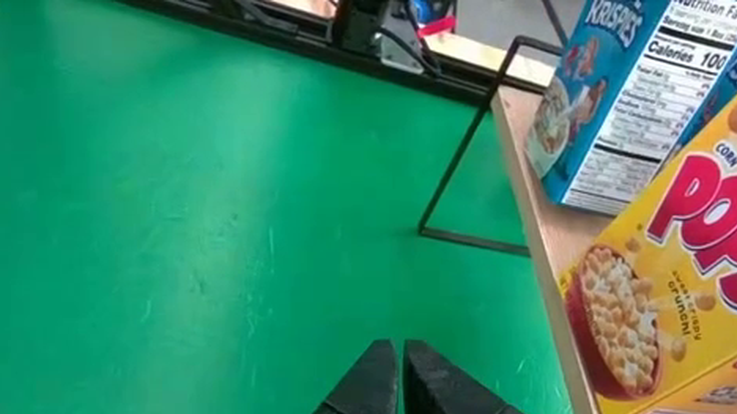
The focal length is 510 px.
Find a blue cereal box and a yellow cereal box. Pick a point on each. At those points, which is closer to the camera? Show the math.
Blue cereal box: pixel (652, 48), depth: about 21.3 cm
Yellow cereal box: pixel (715, 285), depth: about 15.4 cm
Depths: 15.4 < 21.3
Closer to the camera: yellow cereal box
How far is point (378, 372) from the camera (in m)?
0.087
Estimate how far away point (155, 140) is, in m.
0.430
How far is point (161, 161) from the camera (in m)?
0.417
